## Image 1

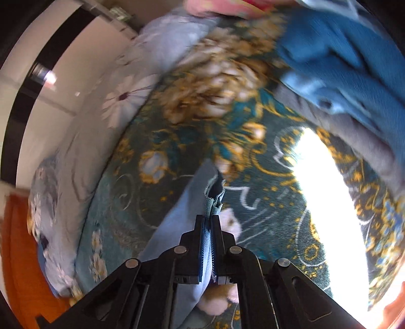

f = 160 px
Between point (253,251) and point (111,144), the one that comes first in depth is point (253,251).
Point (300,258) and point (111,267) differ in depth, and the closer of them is point (300,258).
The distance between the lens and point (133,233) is 25 cm.
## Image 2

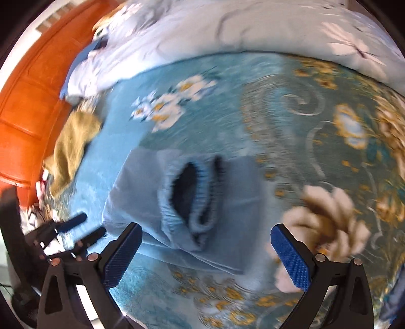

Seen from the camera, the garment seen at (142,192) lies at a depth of 22 cm.
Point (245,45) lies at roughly 25 cm from the camera.
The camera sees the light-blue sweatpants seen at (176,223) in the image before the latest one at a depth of 17 cm.
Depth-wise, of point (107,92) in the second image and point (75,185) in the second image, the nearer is point (75,185) in the second image.
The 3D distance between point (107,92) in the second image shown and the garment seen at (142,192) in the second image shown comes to 50 cm.
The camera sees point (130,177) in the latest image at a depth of 24 cm.
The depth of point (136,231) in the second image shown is 10 cm.
